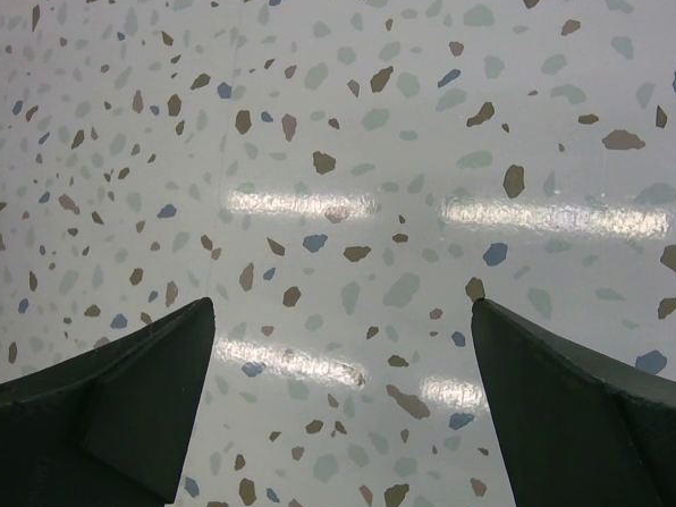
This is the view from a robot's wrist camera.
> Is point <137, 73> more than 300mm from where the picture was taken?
yes
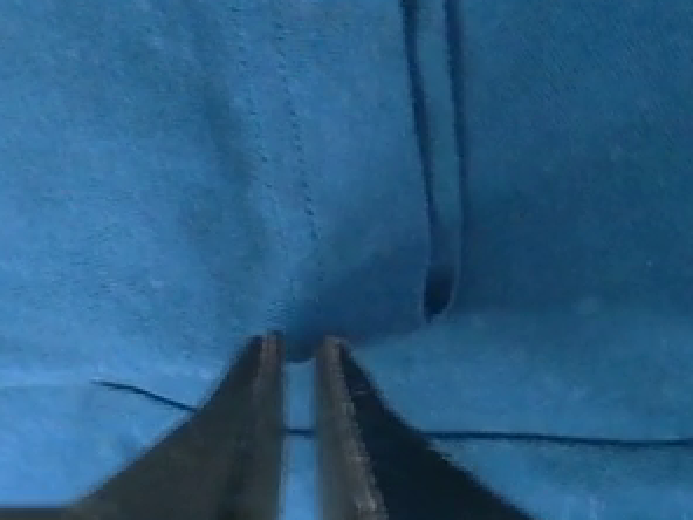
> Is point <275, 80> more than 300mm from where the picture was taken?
no
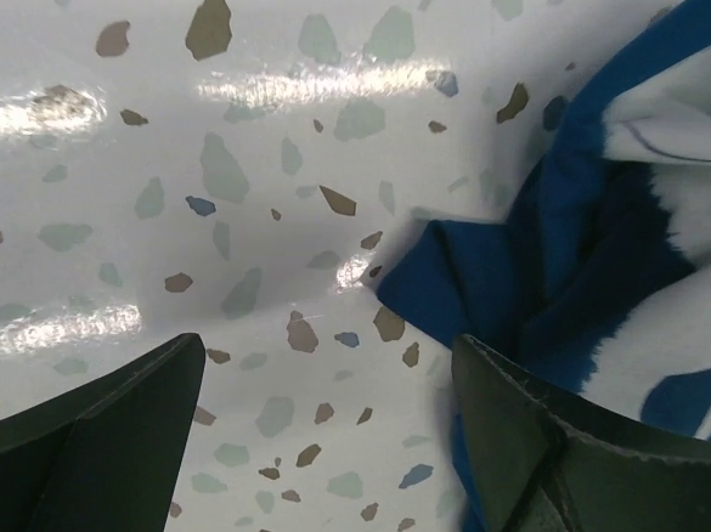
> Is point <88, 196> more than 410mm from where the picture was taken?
no
